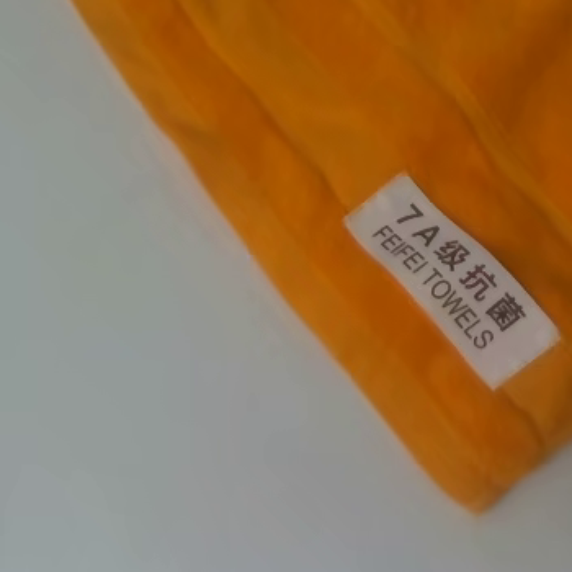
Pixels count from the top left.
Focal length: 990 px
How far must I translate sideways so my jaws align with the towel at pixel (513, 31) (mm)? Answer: It's 97 mm to the right.
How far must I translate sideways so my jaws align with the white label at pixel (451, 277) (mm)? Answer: It's 65 mm to the right.
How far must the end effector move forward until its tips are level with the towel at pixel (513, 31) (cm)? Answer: The towel at pixel (513, 31): 27.7 cm.
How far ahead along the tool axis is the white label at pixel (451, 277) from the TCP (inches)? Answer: Still 8.1 in.
